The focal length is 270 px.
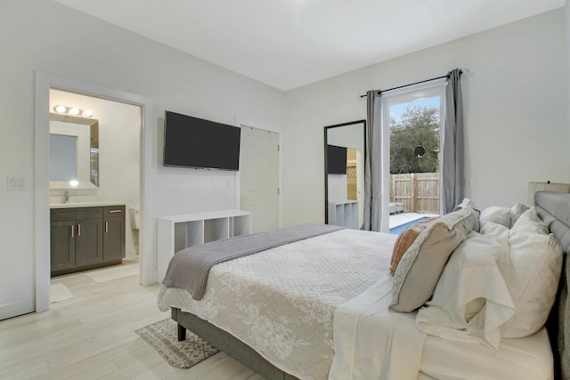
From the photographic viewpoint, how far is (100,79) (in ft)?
9.11

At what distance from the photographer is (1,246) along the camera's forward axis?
2.29m

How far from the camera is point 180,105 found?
3414 mm

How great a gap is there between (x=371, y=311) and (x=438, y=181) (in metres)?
2.80

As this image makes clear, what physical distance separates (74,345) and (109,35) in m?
2.87

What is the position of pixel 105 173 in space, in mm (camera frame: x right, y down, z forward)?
(-2757, -246, 4203)

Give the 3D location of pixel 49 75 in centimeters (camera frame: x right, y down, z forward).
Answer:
(-214, -104, 248)

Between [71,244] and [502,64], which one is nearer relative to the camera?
[502,64]

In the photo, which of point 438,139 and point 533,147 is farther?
point 438,139

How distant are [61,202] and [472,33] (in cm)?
558

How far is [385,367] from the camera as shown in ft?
3.16

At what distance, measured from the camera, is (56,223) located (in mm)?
3297

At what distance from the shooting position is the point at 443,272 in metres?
1.00

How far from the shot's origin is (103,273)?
3.54 m

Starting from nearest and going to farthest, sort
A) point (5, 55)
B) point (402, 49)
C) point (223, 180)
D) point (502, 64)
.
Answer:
point (5, 55) → point (502, 64) → point (402, 49) → point (223, 180)

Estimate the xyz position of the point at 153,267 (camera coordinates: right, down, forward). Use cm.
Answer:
(-153, 90, 319)

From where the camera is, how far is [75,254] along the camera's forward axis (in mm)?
3463

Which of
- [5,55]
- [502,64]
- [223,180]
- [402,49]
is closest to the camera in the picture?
[5,55]

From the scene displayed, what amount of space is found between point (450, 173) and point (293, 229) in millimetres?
1869

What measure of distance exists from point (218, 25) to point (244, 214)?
7.27ft

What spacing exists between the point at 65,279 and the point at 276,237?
2.81 m

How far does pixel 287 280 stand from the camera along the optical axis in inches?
55.5

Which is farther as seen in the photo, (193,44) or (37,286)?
(193,44)
